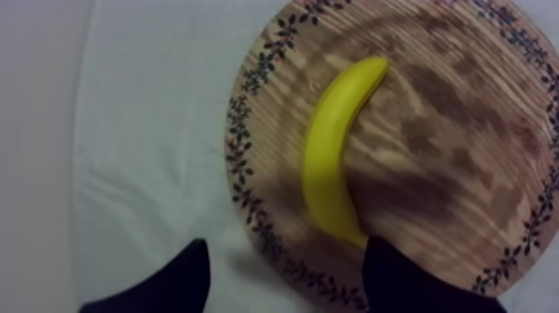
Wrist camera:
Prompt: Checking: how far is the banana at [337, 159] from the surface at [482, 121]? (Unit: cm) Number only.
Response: 13.4

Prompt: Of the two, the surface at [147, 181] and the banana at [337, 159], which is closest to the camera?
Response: banana at [337, 159]

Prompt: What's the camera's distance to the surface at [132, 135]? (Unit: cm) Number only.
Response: 40.0

